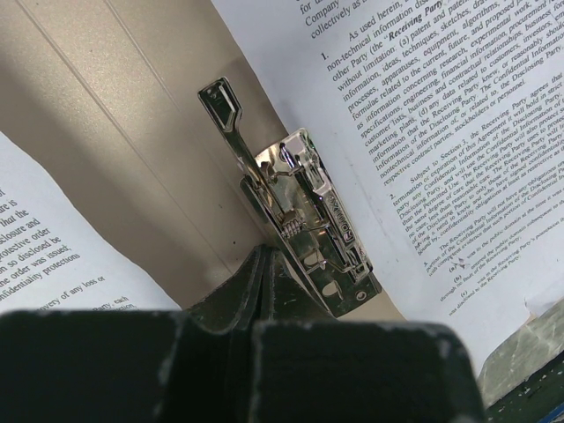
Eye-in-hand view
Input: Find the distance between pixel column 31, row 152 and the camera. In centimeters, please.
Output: about 11 cm
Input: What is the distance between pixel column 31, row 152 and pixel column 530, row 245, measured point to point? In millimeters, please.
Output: about 250 mm
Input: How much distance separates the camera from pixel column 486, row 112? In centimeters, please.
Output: about 16 cm
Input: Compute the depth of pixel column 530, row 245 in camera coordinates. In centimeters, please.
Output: about 20 cm
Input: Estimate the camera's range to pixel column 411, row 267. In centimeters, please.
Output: about 18 cm
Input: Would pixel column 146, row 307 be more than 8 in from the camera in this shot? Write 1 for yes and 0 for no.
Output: 0
